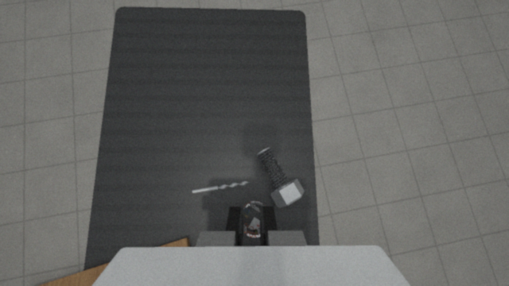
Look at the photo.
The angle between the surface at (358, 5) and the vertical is 90 degrees.
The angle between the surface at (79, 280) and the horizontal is 25 degrees.
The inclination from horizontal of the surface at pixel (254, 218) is 0 degrees.
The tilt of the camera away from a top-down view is 11 degrees.
